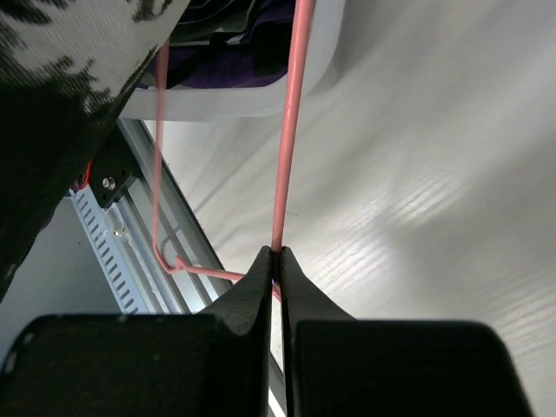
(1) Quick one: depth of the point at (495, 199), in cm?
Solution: 19.9
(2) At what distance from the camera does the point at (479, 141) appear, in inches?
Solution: 7.9
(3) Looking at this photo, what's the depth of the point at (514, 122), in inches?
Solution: 7.6
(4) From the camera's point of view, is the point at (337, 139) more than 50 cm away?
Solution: no
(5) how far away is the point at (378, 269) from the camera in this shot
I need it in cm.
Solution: 23.4
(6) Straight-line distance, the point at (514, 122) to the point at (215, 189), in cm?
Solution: 22.3
